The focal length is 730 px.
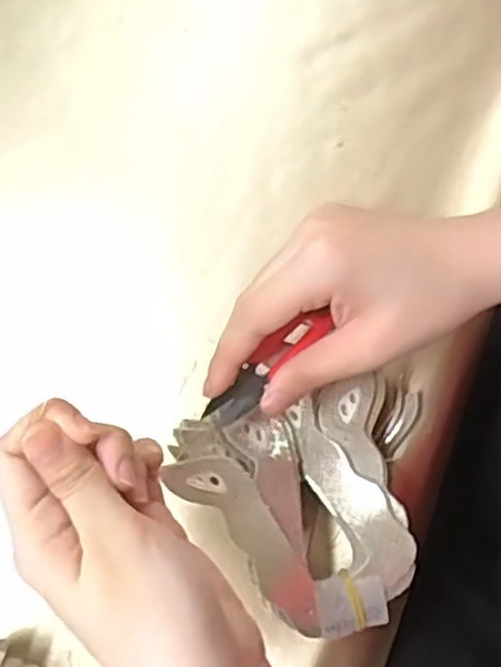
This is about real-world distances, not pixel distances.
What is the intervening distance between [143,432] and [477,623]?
0.232m

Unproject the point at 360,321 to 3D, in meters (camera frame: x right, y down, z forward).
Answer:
(0.047, -0.005, 0.308)

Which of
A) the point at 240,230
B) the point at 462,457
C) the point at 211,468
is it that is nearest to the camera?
the point at 211,468

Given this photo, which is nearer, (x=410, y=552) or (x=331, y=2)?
(x=410, y=552)

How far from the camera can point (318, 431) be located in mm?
362

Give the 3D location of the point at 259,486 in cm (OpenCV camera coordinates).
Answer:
(0.4, 7.1, 34.6)

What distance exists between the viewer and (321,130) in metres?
0.427

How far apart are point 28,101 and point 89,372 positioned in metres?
0.168

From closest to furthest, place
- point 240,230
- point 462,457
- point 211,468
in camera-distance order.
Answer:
point 211,468, point 240,230, point 462,457

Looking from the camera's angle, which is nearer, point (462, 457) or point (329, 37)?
point (329, 37)

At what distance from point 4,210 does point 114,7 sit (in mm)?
141

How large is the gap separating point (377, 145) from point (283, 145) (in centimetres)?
5.5

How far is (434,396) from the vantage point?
15.51 inches

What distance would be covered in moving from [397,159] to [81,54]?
200 mm

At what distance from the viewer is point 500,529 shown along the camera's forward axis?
0.465m

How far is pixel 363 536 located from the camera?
0.349m

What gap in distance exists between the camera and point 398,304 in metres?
0.305

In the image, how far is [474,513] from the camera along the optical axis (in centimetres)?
47.1

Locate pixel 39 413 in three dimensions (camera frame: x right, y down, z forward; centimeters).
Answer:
(-7.7, 2.9, 27.1)

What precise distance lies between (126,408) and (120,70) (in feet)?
0.665

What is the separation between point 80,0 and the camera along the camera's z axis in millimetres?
441

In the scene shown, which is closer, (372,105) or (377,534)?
(377,534)

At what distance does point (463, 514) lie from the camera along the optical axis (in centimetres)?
47.1
